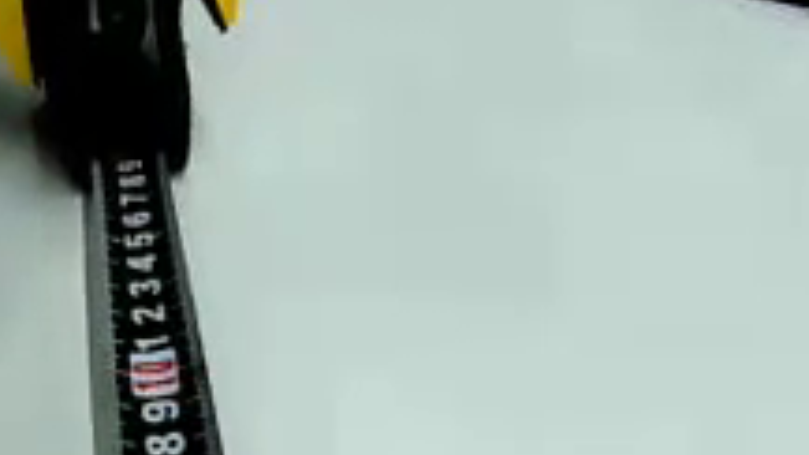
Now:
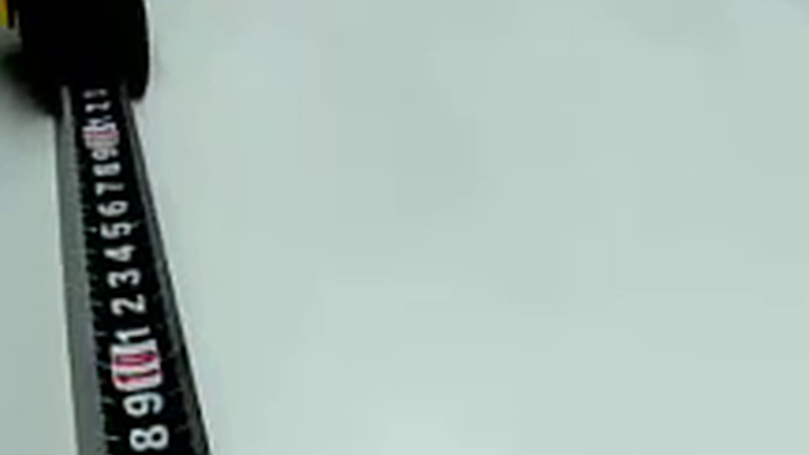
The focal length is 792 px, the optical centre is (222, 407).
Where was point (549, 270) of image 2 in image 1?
[622, 382]
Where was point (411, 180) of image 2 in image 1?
[475, 271]
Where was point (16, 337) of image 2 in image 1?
[37, 444]
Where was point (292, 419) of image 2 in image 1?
out of view
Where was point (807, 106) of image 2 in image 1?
out of view
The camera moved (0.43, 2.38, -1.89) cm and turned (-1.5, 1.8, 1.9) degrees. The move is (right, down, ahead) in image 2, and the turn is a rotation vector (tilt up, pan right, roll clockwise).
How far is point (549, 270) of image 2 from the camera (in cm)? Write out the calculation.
In image 1: (622, 382)
Lens distortion: too large to triangulate
Depth by eye ≈ 20.4 cm
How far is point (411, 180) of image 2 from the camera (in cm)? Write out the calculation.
In image 1: (475, 271)
Lens distortion: too large to triangulate
Depth by eye ≈ 22.9 cm
